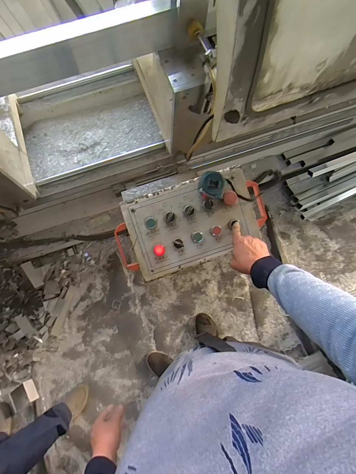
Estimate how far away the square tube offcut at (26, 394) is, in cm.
122.8
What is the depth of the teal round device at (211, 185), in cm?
65.7
